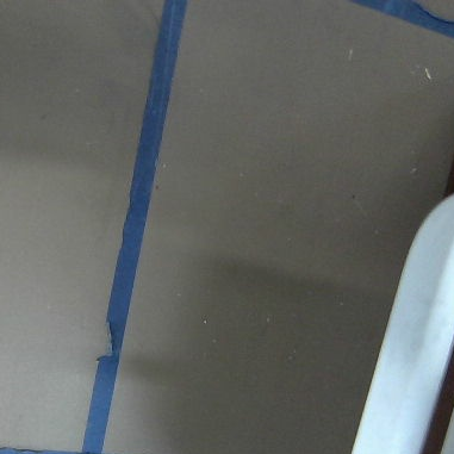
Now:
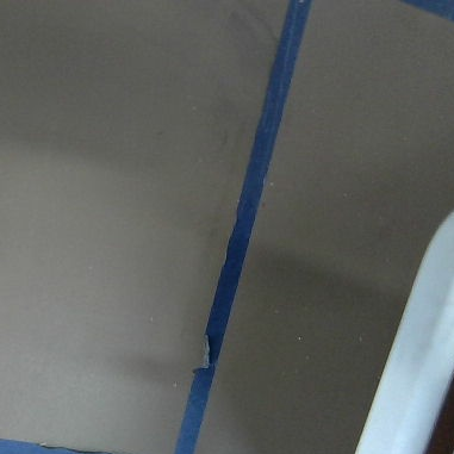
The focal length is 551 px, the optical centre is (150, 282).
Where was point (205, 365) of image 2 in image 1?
[108, 353]
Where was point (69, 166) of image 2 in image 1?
out of view
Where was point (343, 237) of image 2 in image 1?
[242, 217]
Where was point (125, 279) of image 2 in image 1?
[17, 268]
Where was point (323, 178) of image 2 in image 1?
[217, 158]
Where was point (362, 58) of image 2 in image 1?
[248, 37]
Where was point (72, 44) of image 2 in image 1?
out of view
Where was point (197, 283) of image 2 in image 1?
[94, 269]
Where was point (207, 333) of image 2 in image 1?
[109, 320]
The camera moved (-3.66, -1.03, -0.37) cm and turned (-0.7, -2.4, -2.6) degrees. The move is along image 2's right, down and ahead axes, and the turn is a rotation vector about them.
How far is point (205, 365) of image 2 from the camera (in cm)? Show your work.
In image 1: (108, 353)
Lens distortion: small
Without the rotation = (108, 353) rotated by (0.7, 2.4, 2.6) degrees = (128, 345)
Disparity in x = 128 - 205 = -77 px
Pixels from centre = 128 - 150 = -22 px
Depth = (focal length * move right - pixels from centre * move ahead) / disparity = (551 * (-3.66) - (-22) * (-0.37)) / (-77) = (-2016.66 - 8.14) / (-77) = -2024.8 / (-77) = 26.3 cm
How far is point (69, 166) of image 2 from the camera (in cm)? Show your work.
In image 1: out of view, so can't triangulate
Estimated depth ≈ 23.3 cm
